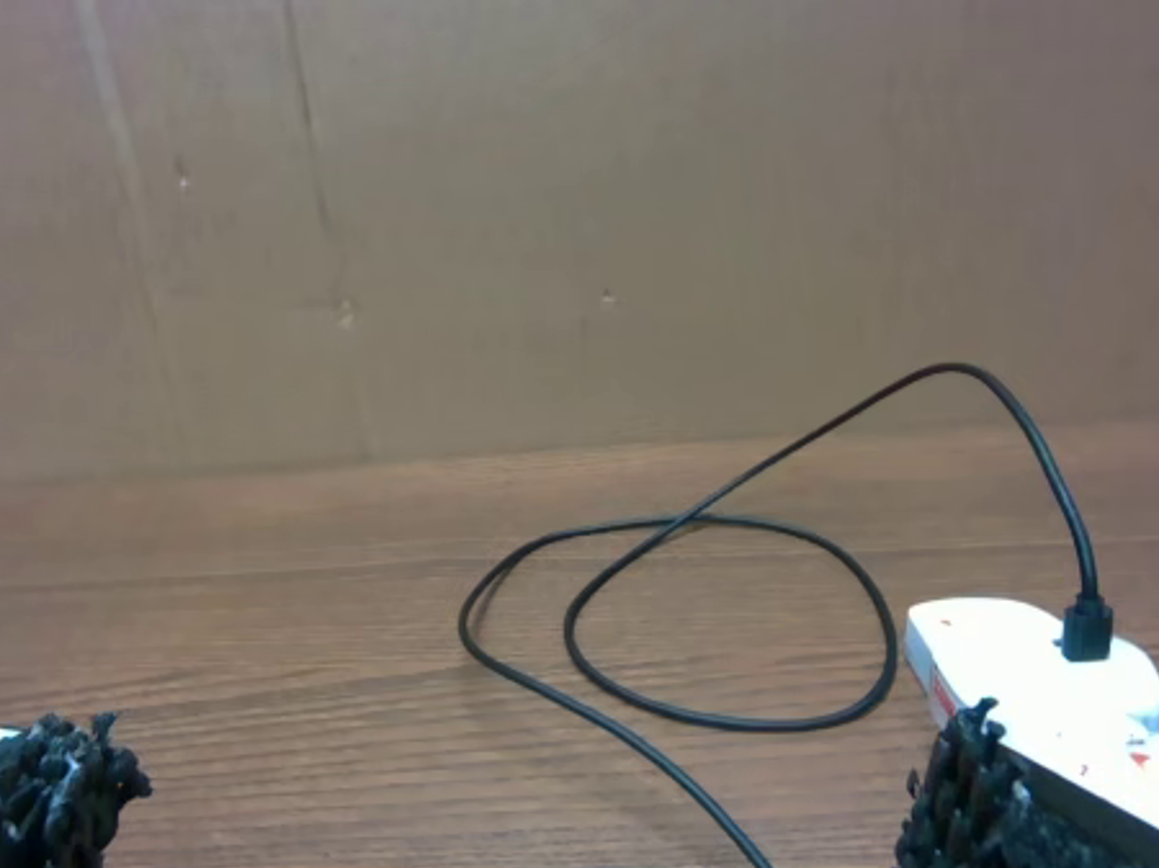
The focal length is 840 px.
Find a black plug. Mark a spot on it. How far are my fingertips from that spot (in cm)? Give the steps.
Where the fingertips would meet: at (519, 766), depth ≈ 9.5 cm
Black plug: at (1085, 632), depth ≈ 28.8 cm
Ahead = object depth − fingertip depth = 28.8 − 9.5 = 19.3 cm
Right of the fingertips ≈ 19.6 cm
Down from the fingertips ≈ 2.5 cm
Distance = √(ahead² + right² + down²) = √(19.3² + 19.6² + 2.5²) = 27.6 cm
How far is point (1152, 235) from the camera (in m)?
0.531
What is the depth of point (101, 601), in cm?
50.5
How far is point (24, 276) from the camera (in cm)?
61.3
